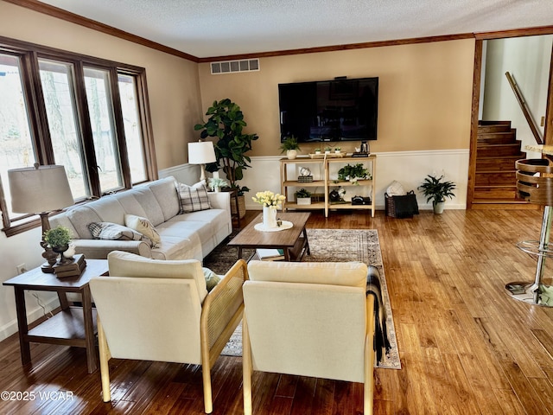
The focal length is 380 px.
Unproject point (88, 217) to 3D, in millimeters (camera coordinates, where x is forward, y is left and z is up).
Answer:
(3207, 1587, -84)

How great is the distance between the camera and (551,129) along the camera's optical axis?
17.5ft

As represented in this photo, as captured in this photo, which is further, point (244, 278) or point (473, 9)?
point (473, 9)

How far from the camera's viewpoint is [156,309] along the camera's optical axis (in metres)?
1.93

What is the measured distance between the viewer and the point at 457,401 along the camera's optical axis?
1.97m

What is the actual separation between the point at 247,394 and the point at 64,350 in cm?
149

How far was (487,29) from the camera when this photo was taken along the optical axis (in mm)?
5039

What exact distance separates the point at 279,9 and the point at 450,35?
2.93m

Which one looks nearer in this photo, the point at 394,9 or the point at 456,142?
the point at 394,9

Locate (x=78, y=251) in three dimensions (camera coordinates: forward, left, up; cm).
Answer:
(295, 154, -34)

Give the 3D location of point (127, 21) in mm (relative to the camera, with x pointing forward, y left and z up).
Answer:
(3830, 1503, 1877)

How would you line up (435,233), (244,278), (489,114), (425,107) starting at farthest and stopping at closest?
1. (489,114)
2. (425,107)
3. (435,233)
4. (244,278)

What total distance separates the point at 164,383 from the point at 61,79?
300 centimetres

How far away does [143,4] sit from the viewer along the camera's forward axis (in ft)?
11.0

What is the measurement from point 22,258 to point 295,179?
4112 millimetres

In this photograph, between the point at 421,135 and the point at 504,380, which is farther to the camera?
the point at 421,135

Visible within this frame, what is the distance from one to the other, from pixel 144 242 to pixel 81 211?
0.65m

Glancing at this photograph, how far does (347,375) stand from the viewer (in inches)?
71.9

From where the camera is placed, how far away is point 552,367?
2.21 m

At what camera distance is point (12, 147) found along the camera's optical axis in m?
3.07

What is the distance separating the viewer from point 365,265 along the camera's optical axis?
1725 mm

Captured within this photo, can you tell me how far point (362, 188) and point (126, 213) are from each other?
3762 mm

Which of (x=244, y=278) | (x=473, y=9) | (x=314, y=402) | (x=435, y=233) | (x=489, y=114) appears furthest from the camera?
(x=489, y=114)
